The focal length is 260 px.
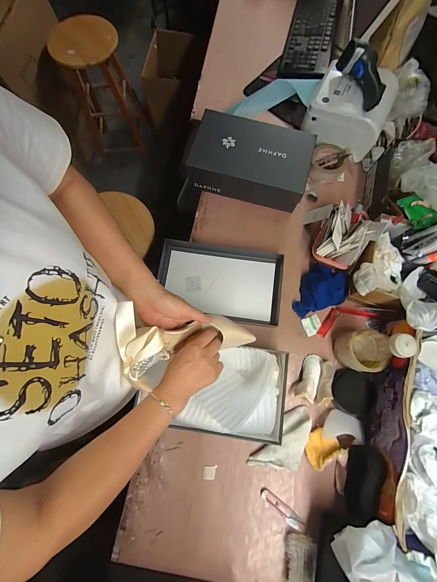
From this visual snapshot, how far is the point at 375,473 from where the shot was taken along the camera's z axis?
1.577ft

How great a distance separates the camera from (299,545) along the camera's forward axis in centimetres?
49.4

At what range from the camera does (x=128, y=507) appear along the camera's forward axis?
52.7cm

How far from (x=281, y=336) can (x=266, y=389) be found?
16.0cm

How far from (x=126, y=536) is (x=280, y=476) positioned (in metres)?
0.333

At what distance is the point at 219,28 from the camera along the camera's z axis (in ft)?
3.840

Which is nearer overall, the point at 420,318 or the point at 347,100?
the point at 420,318

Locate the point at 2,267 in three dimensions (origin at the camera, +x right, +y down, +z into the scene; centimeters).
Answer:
(-17.0, -1.8, 20.1)

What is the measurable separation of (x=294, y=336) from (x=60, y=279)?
20.18 inches

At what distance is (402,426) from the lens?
46.0 cm

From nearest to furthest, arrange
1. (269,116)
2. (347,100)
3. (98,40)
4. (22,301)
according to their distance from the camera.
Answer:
(22,301) → (347,100) → (269,116) → (98,40)

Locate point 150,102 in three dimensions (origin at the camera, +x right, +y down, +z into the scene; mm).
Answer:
(-345, -950, 1289)

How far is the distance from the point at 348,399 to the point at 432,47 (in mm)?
941

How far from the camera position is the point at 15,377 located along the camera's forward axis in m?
0.215

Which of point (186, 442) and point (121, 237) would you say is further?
point (186, 442)

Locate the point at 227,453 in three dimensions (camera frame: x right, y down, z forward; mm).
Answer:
(19, 355, 557)

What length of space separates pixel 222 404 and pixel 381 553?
33.6cm

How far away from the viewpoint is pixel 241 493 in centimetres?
53.7

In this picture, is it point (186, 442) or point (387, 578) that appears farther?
point (186, 442)

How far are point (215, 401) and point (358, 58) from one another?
0.833 metres

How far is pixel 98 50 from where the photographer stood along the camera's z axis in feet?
3.404

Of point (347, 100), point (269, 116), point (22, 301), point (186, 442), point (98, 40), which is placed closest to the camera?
point (22, 301)

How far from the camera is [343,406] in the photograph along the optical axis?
1.853ft
